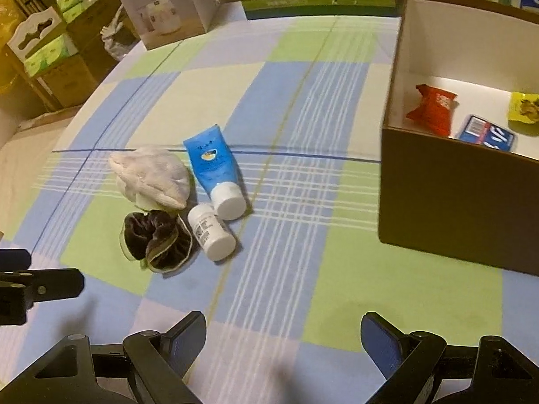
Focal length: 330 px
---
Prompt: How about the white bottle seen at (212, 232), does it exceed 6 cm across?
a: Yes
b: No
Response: b

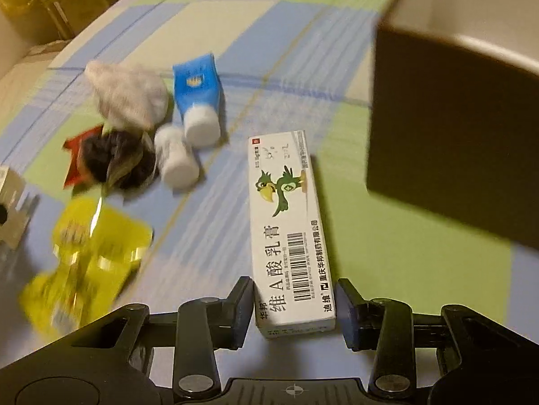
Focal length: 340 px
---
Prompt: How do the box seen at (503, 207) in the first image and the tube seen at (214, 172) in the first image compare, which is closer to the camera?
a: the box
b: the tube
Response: a

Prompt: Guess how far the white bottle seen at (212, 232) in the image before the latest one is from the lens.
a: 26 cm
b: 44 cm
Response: a

